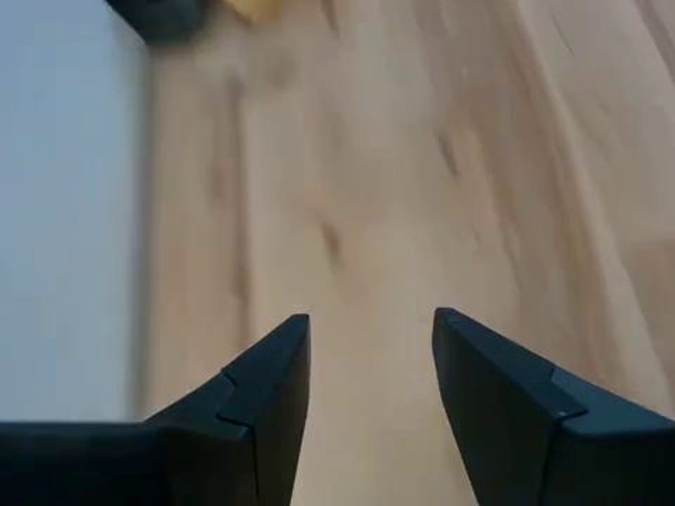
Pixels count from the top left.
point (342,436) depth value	20.8 centimeters.
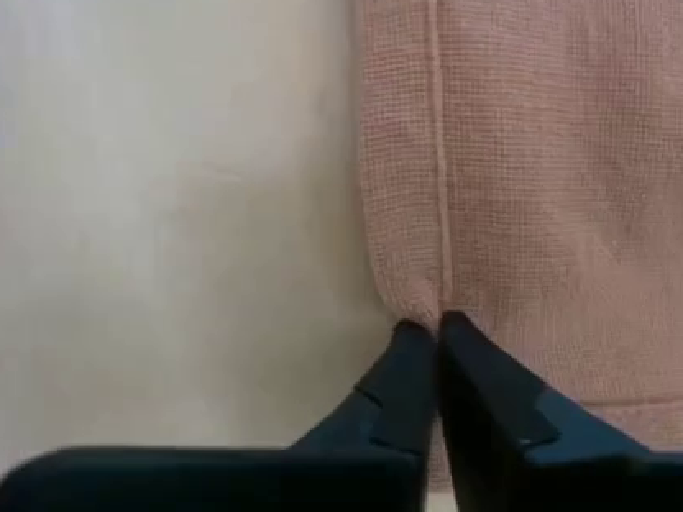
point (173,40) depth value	9.0 centimeters.
